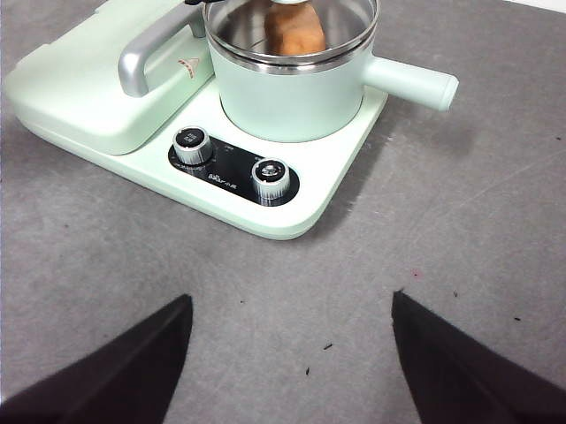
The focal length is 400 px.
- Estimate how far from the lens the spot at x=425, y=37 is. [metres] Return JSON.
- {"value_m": 0.586}
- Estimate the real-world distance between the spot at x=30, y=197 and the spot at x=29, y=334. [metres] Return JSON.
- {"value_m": 0.156}
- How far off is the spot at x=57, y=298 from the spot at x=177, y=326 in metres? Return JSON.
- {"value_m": 0.315}
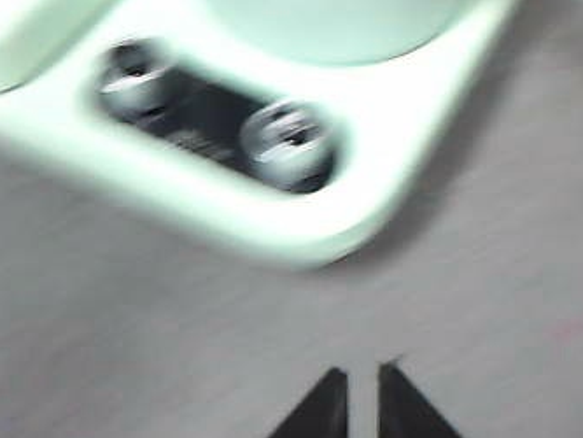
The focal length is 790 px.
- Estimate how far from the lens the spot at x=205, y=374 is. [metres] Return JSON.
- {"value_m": 0.366}
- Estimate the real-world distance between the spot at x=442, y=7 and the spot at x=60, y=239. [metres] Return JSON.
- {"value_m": 0.224}
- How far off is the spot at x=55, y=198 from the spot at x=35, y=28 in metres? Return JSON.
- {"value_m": 0.090}
